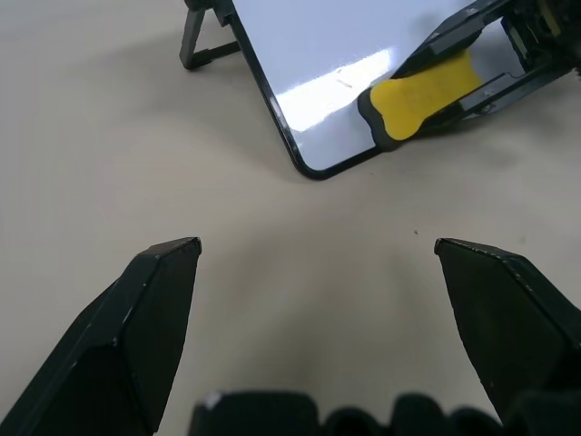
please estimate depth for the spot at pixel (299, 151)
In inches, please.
It's 7.1 in away.
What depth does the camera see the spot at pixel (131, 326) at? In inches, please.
Around 2.4 in.
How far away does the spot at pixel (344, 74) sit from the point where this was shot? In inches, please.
Around 7.4 in.
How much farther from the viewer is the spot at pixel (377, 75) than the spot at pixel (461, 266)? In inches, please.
That's about 3.9 in.
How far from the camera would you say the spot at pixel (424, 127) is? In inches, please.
7.2 in from the camera.
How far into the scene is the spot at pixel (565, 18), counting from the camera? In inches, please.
About 5.9 in from the camera.
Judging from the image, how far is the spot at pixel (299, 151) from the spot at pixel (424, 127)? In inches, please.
About 2.6 in apart.
